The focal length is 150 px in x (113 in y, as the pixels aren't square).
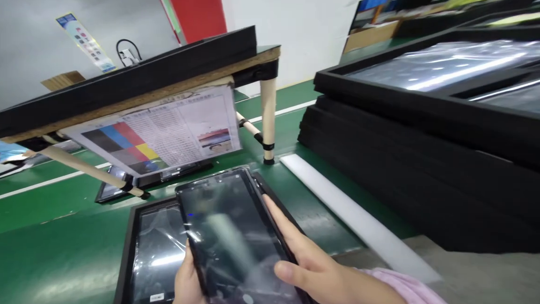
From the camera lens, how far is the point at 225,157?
1.880 ft

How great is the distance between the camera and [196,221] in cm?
22.1

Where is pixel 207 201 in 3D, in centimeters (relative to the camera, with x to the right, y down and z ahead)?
(-9.7, 10.9, 22.2)

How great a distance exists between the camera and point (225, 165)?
565 millimetres

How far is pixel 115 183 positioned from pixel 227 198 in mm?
377

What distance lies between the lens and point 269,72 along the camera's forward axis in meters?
0.26

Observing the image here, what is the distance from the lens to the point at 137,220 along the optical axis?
0.33 m

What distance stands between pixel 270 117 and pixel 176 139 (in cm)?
22.0

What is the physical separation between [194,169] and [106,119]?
0.37 metres

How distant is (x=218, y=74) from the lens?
0.22m

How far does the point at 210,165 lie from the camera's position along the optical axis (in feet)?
1.73

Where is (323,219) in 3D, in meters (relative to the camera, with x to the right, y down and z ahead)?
(0.116, 0.215, 0.426)

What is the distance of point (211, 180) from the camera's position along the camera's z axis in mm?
228

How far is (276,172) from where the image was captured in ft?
1.75

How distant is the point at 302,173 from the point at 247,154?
221 mm

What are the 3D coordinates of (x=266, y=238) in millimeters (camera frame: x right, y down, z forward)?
(-6, 147, 199)
